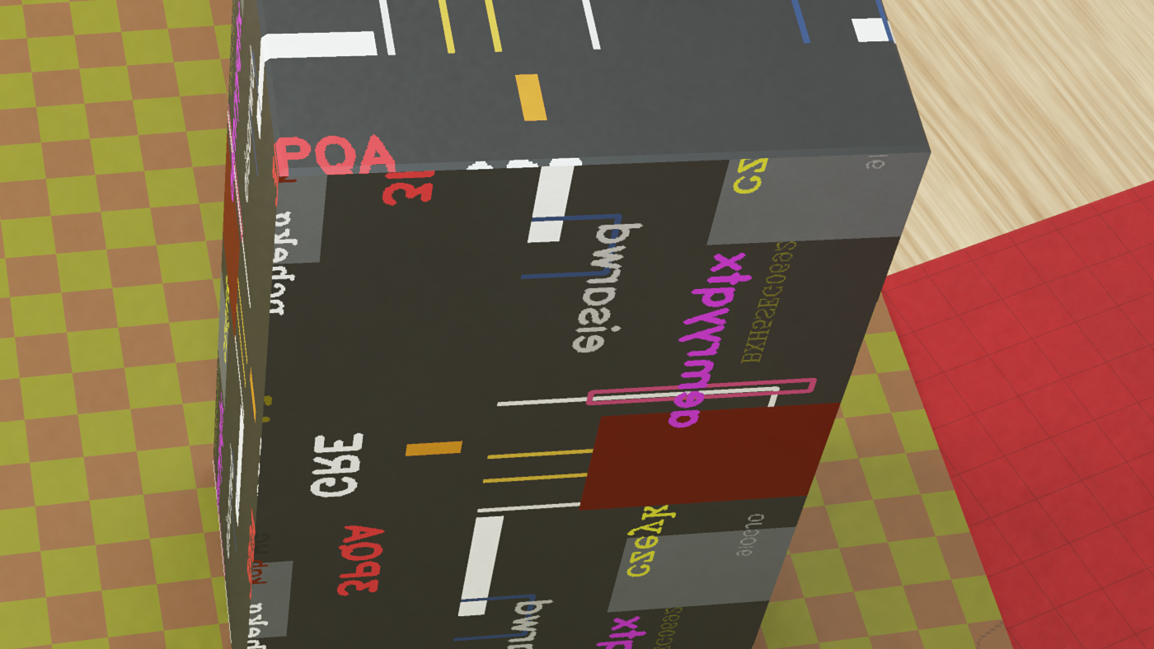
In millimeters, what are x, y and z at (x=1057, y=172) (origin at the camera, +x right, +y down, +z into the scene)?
(294, -93, 1588)

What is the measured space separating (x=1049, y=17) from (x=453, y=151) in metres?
1.349

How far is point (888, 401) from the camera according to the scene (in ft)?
1.870

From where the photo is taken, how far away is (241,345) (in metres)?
0.447

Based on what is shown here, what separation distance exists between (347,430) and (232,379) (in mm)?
58

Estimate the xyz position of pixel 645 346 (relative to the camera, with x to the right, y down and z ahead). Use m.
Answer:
(0.011, 0.003, 0.415)

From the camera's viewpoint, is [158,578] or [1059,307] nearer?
[158,578]

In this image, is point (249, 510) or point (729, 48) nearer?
point (729, 48)

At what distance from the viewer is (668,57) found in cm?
39.1

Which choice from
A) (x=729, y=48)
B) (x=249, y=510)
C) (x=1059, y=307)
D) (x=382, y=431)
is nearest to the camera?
(x=729, y=48)

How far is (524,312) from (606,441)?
4.1cm

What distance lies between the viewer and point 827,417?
17.32 inches

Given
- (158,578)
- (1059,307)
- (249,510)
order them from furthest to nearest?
(1059,307)
(158,578)
(249,510)

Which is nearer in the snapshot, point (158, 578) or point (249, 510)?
point (249, 510)

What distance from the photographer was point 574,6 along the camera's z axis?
39.5cm

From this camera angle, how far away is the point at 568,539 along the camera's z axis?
45.7 cm

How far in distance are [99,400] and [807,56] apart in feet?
0.680

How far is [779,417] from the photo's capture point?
437 millimetres

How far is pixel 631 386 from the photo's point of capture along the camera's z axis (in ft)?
1.388

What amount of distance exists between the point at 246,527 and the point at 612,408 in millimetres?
73

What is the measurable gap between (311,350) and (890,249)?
0.299 feet

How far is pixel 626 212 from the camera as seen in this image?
1.269 ft

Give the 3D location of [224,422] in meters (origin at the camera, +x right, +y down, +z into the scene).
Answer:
(-0.067, 0.019, 0.497)
